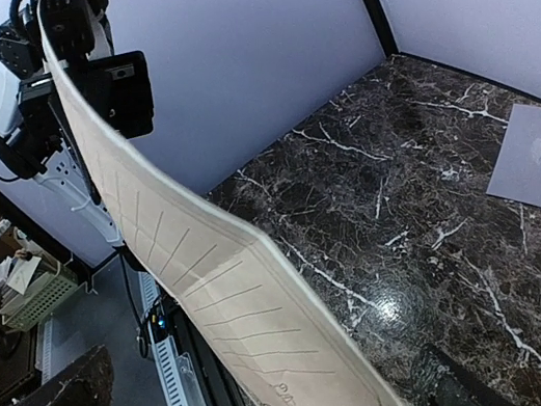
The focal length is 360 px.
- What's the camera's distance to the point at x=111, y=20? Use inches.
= 23.5
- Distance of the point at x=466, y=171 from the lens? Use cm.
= 51.3
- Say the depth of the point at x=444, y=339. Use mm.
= 380
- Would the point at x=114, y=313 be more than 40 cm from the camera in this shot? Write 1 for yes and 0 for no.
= 1
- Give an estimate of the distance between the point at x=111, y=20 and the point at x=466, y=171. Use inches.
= 28.0
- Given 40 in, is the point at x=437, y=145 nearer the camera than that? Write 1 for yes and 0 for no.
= 1
